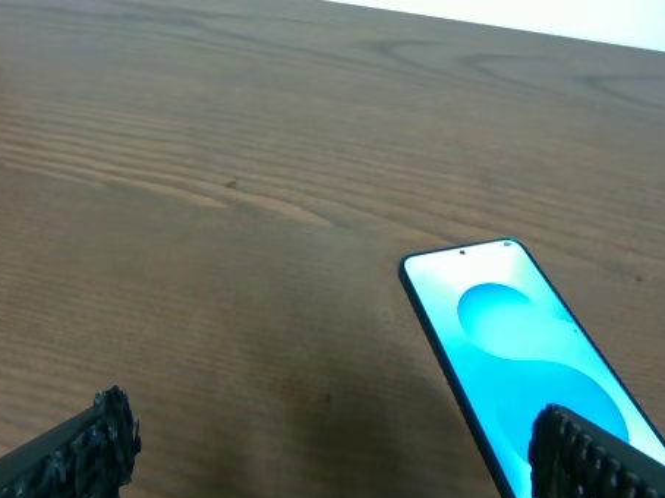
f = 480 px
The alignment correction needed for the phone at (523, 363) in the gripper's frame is 9 centimetres to the right and 6 centimetres down.
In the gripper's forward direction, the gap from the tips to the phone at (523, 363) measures 11 centimetres.
